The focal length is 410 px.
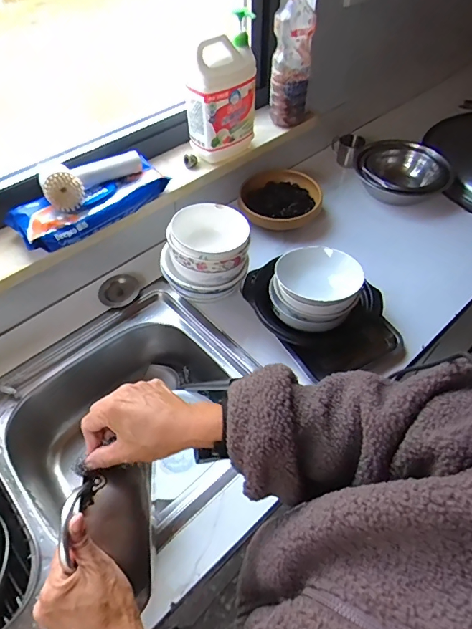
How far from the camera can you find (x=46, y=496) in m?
0.754

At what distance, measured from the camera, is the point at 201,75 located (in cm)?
77.9

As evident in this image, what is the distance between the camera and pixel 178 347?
89.8cm

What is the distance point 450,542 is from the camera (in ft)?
0.790

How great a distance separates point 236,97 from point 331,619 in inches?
33.74

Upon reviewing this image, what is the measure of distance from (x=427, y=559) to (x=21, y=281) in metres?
0.737

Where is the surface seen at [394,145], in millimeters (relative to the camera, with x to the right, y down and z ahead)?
(433, -460, 1107)

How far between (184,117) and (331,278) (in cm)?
48.1

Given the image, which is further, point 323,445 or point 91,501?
point 91,501

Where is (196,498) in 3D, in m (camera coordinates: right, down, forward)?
(-0.061, 0.288, 0.634)

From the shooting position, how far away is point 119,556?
434mm

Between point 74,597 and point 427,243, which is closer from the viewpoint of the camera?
point 74,597

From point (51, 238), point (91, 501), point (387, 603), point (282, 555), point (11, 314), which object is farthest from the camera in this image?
point (11, 314)

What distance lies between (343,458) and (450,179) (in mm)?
908

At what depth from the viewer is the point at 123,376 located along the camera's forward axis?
0.964m

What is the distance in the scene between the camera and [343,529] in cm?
29.2

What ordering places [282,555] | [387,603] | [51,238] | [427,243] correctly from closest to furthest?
[387,603], [282,555], [51,238], [427,243]

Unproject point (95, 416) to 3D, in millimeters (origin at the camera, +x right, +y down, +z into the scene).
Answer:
(-143, 104, 413)

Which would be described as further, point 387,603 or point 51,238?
point 51,238

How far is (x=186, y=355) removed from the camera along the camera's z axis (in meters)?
0.909

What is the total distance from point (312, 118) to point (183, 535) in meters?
0.988

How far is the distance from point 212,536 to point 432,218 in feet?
2.851

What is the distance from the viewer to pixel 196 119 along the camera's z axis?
0.855 meters
